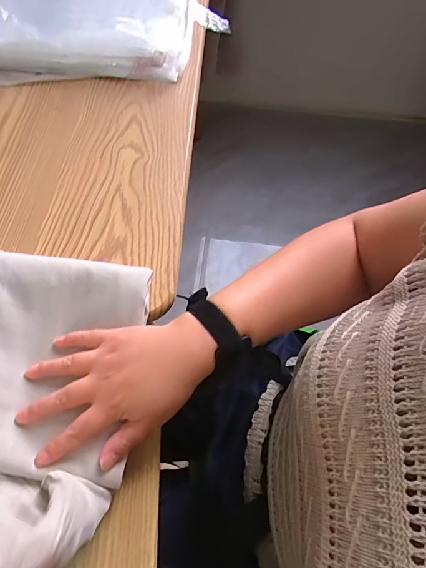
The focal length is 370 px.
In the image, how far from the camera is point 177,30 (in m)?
0.533

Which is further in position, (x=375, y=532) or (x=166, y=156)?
(x=166, y=156)

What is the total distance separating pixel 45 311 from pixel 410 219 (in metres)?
0.344

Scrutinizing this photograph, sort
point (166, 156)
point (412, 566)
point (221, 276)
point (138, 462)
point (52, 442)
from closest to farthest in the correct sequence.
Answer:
point (412, 566) → point (52, 442) → point (138, 462) → point (166, 156) → point (221, 276)

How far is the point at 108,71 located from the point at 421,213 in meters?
0.478

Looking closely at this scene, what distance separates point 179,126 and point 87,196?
6.74 inches

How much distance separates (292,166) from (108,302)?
4.023 ft

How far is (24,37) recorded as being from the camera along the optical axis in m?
0.501

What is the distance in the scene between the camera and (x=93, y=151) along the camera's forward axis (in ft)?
1.565

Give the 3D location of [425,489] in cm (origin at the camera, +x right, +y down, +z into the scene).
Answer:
(9.7, 9.6, 19.1)

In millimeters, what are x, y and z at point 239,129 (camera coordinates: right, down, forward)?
(99, -635, 1495)

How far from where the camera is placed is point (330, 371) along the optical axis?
9.85 inches

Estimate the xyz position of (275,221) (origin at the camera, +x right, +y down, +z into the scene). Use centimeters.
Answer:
(23.7, -25.0, 148.6)

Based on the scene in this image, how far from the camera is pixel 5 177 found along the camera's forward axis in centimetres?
44.9

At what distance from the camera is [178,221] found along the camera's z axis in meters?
0.436

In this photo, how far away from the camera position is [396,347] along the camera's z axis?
0.222m

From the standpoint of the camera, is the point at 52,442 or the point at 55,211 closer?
the point at 52,442

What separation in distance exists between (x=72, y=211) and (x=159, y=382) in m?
0.255

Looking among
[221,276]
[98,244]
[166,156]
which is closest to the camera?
[98,244]

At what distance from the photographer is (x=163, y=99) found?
1.740ft

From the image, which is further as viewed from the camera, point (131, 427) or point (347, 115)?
point (347, 115)

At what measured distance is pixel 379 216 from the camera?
35.5cm

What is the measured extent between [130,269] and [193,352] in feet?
0.384
